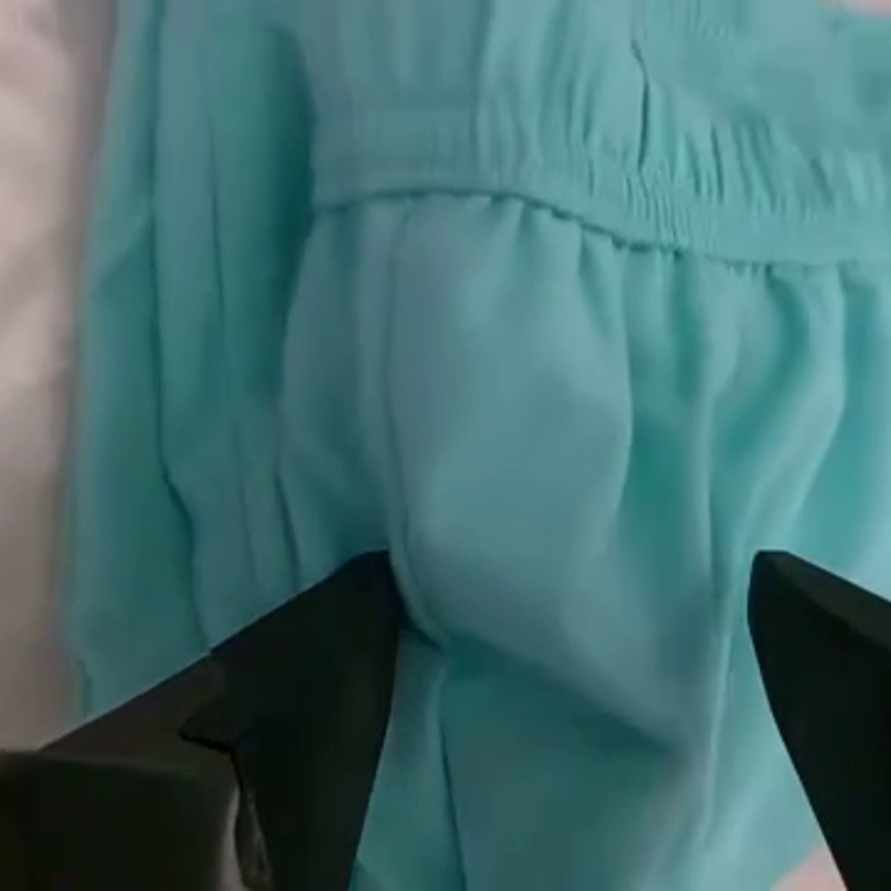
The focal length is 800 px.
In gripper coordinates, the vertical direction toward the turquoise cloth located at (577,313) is up.
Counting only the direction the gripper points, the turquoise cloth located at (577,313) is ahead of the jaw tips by 0.020 m.
